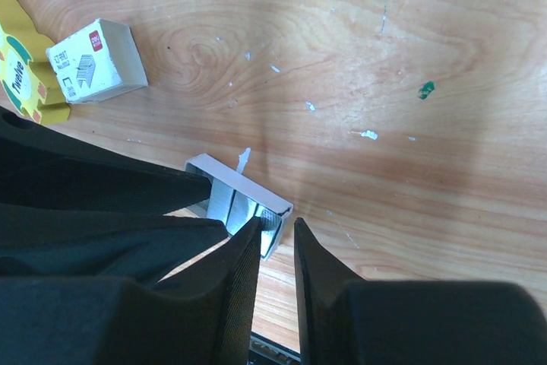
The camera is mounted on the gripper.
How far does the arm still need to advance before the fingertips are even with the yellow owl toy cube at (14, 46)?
10.3 cm
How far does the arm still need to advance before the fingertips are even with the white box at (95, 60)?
7.0 cm
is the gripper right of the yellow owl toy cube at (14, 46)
Yes
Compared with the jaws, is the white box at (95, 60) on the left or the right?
Left
